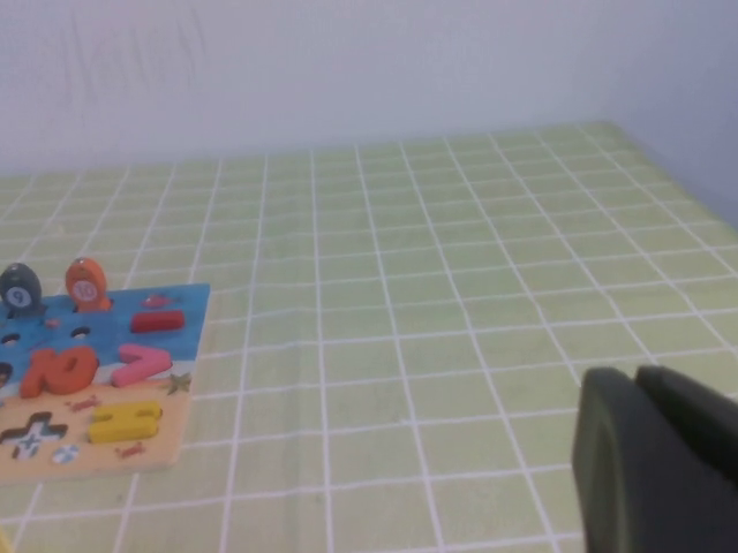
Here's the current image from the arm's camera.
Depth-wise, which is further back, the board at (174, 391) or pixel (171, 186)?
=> Pixel (171, 186).
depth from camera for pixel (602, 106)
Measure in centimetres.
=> Roughly 77.7 centimetres.
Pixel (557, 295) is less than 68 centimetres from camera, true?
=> Yep.
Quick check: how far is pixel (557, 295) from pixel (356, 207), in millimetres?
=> Roughly 216 millimetres.
